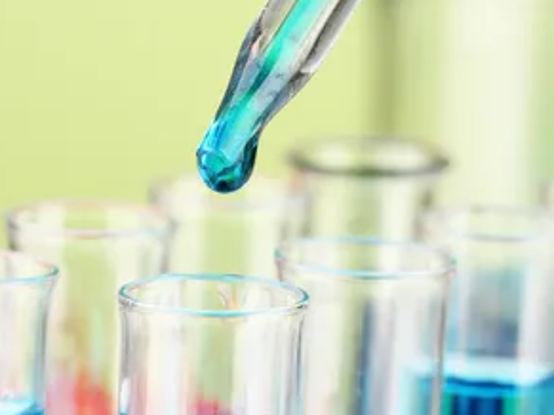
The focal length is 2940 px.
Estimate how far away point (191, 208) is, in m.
0.33
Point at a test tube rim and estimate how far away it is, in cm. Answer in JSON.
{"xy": [210, 313], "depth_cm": 26.6}
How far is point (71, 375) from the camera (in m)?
0.30
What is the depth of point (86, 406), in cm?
29.9
